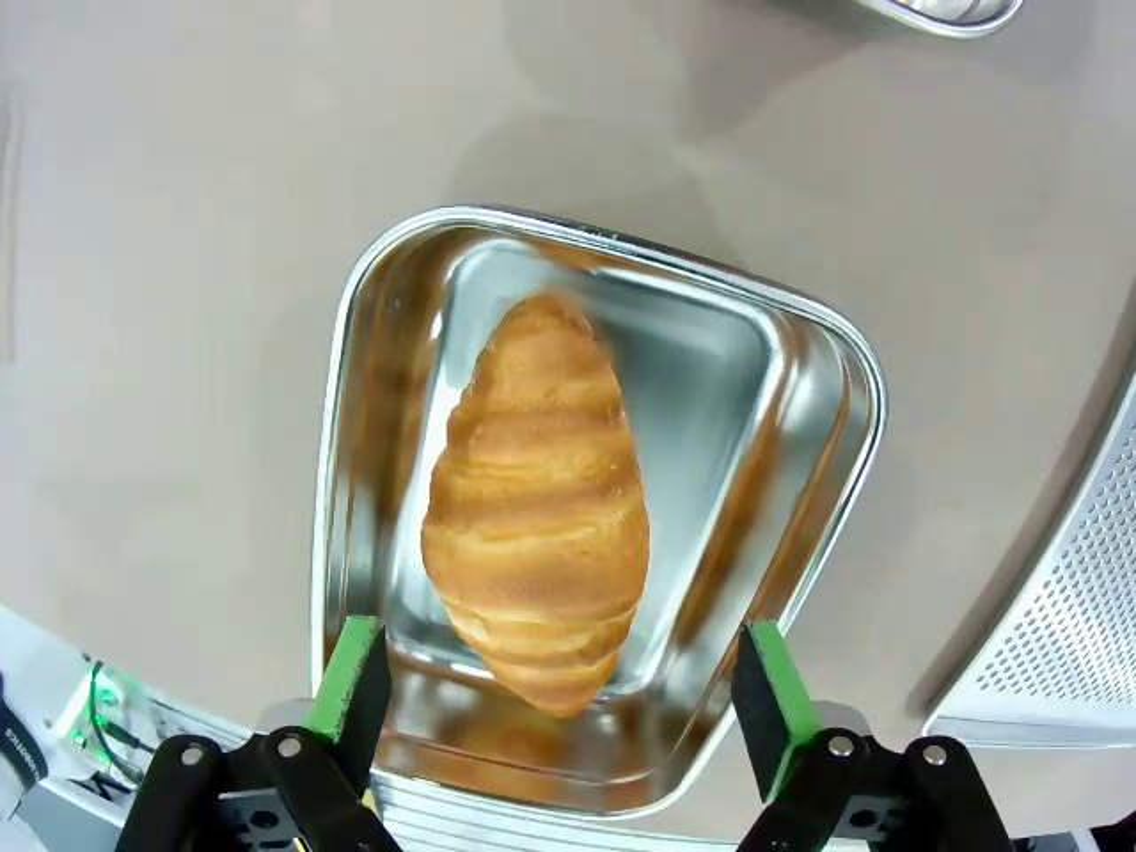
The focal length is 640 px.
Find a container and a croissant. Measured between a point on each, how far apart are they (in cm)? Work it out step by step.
Container: pixel (829, 400), depth ≈ 15.8 cm
Croissant: pixel (538, 499), depth ≈ 16.9 cm
Difference across the image ≈ 8.0 cm
Depth difference = 16.9 - 15.8 = 1.1 cm
Straight-line distance = √(difference across the image² + depth difference²) = √(8.0² + 1.1²) = 8.1 cm
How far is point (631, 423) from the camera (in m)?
0.197
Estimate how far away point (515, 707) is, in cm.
23.1
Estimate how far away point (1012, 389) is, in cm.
18.9
